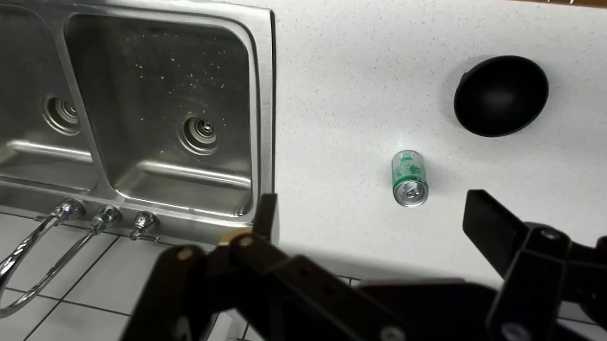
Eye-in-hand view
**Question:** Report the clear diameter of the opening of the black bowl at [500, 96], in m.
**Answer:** 0.114

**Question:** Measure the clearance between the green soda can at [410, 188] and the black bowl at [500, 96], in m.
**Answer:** 0.089

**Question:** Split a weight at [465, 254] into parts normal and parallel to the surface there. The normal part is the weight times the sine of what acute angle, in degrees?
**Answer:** 90

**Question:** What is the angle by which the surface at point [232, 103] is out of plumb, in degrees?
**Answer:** 85

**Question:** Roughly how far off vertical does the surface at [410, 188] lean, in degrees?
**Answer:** 85

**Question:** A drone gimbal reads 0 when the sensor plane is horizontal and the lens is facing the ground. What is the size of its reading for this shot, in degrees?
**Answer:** 34

